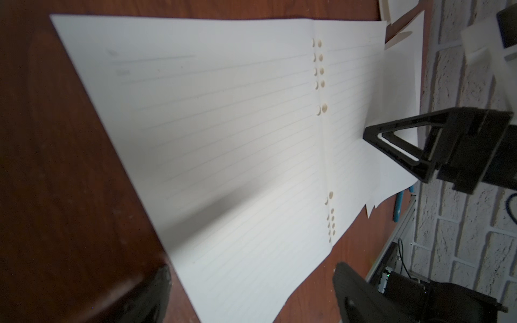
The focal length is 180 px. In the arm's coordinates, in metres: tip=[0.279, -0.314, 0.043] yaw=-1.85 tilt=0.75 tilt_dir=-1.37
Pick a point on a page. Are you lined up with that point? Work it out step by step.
Page: pixel (203, 94)
Going straight down, the gripper lands at: (227, 242)
Error right in the picture ≈ -0.013 m
Error up in the picture ≈ 0.085 m
Picture right, in the arm's axes = (cos(yaw), sin(yaw)) = (cos(-1.85), sin(-1.85)) = (-0.276, -0.961)
Picture up, in the arm's axes = (-sin(yaw), cos(yaw)) = (0.961, -0.276)
Move = error right * picture right + error up * picture up = -0.013 * (-0.276, -0.961) + 0.085 * (0.961, -0.276) = (0.085, -0.011) m
Goal = tip + move = (0.279, -0.314) + (0.085, -0.011) = (0.364, -0.325) m
Length of the move = sqrt(0.085^2 + (-0.011)^2) = 0.086 m
Lined up (within 0.02 m)? 0.086 >= 0.02, so no
